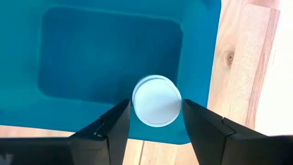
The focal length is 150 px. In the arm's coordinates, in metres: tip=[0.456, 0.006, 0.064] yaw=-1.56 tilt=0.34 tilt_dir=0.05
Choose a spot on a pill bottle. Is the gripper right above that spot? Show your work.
Pill bottle: at (156, 101)
Going straight down, the gripper lands at: (160, 106)
Gap right in the picture ≈ -0.003 m
Gap up in the picture ≈ 0.005 m
Picture right, in the arm's axes = (cos(yaw), sin(yaw)) = (cos(-1.56), sin(-1.56)) = (0.011, -1.000)
Picture up, in the arm's axes = (-sin(yaw), cos(yaw)) = (1.000, 0.011)
Move = gap right · picture right + gap up · picture up = -0.003 · (0.011, -1.000) + 0.005 · (1.000, 0.011) = (0.005, 0.003) m
New position = tip + move = (0.456, 0.006) + (0.005, 0.003) = (0.461, 0.009) m
Length of the move = √(0.005² + 0.003²) = 0.006 m
Lined up (within 0.02 m)? 0.006 < 0.02, so yes
